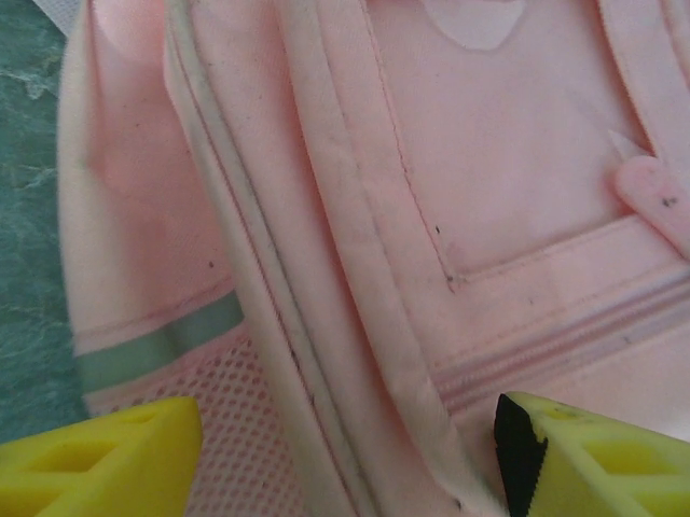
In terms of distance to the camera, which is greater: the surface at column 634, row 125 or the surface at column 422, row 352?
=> The surface at column 634, row 125.
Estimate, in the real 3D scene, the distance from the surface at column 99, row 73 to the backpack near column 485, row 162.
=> 10.3 cm.
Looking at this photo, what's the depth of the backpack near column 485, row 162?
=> 11.2 cm.
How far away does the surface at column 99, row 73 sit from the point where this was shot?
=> 10.9 cm.
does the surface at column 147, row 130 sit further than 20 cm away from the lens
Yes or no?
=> No.
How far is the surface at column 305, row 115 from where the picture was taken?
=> 9.8 cm.
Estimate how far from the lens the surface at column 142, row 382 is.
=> 10.1 cm.
